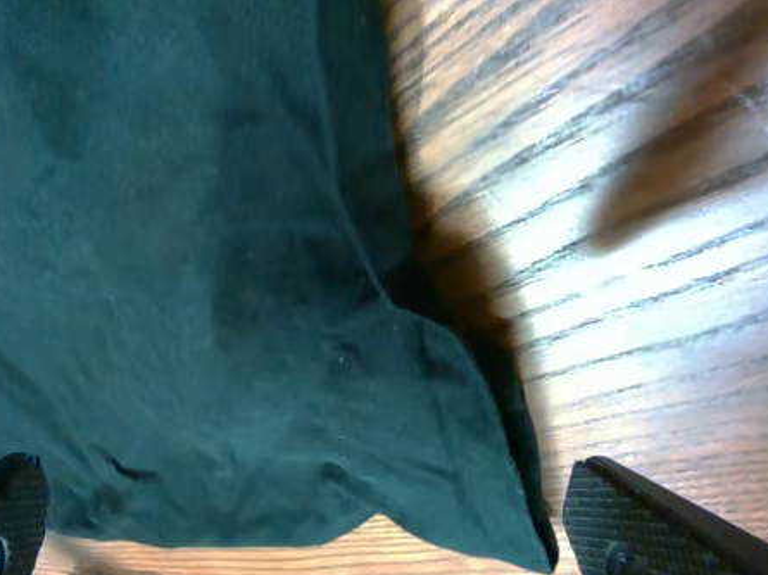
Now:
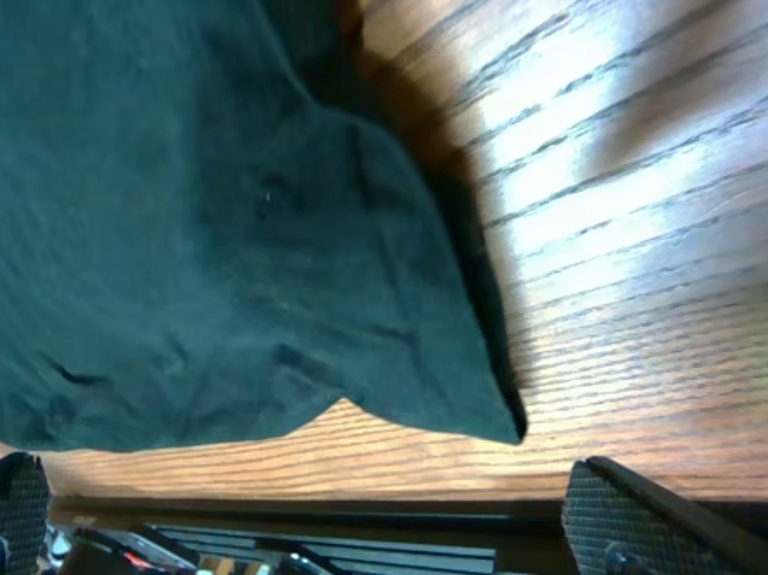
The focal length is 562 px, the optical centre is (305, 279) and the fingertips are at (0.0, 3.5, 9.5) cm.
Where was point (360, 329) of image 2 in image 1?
[409, 465]
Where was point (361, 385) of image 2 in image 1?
[403, 508]
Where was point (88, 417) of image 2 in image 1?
[134, 510]
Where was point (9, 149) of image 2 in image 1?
[111, 283]
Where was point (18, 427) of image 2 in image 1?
[60, 512]
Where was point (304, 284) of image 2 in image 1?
[362, 424]
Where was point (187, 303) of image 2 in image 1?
[251, 427]
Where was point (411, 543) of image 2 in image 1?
out of view
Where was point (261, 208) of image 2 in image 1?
[334, 366]
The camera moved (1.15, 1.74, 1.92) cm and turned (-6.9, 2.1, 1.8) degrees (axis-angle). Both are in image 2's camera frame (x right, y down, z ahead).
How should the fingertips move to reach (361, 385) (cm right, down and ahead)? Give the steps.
Same point in image 1: (403, 508)
Lens distortion: small
Corrected for the turn = (403, 508) rotated by (6.9, -2.1, -1.8) degrees = (384, 429)
Shift in y = 429 - 385 = 44 px
Pixels from centre = 429 - 279 = 150 px
Depth = (focal length · move down - pixels from centre · move ahead) / shift = (562 · 1.74 - 150 · 1.92) / 44 = (977.88 - 288) / 44 = 689.88 / 44 = 15.7 cm
Right of the camera = (x - centre x) · depth / focal length = (361 - 305) · 15.7 / 562 = 1.6 cm
Down from the camera = (y - centre y) · depth / focal length = (385 - 279) · 15.7 / 562 = 3.0 cm
From the fingertips = (right, down, depth) - fingertips = (1.6, 3.0, 15.7) - (0.0, 3.5, 9.5) = (1.6, -0.5, 6.2) cm
Would closing now pinch that exact spot? no
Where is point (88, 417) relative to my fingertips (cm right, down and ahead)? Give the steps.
Same point in image 1: (134, 510)
Lens distortion: small
Corrected for the turn = (134, 510) rotated by (6.9, -2.1, -1.8) degrees = (125, 442)
Shift in x = 125 - 88 = 37 px
Pixels from centre = 125 - 305 = -180 px
Depth = (focal length · move right - pixels from centre · move ahead) / shift = (562 · 1.15 - (-180) · 1.92) / 37 = (646.3 - (-345.6)) / 37 = 991.9 / 37 = 26.8 cm
Right of the camera = (x - centre x) · depth / focal length = (88 - 305) · 26.8 / 562 = -10.3 cm
Down from the camera = (y - centre y) · depth / focal length = (417 - 279) · 26.8 / 562 = 6.6 cm
From the fingertips = (right, down, depth) - fingertips = (-10.3, 6.6, 26.8) - (0.0, 3.5, 9.5) = (-10.3, 3.1, 17.3) cm
Would closing now pinch that exact spot? no
